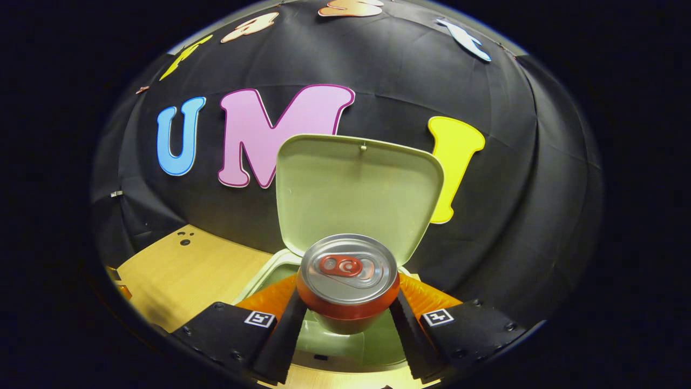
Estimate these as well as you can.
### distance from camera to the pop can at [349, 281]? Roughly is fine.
0.08 meters

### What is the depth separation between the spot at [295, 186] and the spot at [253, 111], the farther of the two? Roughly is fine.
0.12 meters

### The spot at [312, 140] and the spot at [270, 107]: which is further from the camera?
the spot at [270, 107]

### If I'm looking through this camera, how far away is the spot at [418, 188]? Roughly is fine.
0.18 meters

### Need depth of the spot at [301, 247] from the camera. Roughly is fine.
0.24 meters

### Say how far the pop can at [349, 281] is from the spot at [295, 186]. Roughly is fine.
0.14 meters

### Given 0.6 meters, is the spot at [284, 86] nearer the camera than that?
yes

